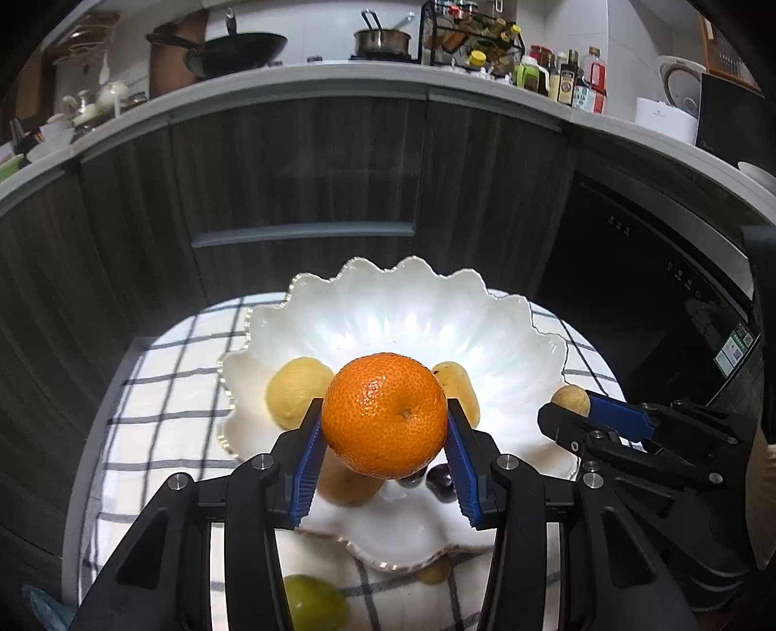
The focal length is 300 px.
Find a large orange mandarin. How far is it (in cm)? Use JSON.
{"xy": [383, 415], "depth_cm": 9.1}
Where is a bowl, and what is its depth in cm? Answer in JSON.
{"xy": [421, 314], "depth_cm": 32.4}
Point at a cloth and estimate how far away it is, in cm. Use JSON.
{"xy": [160, 432], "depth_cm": 21.4}
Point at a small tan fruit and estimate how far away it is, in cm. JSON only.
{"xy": [451, 375], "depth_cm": 23.1}
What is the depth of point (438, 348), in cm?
31.4
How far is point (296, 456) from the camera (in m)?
0.078
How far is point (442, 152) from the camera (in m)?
0.585
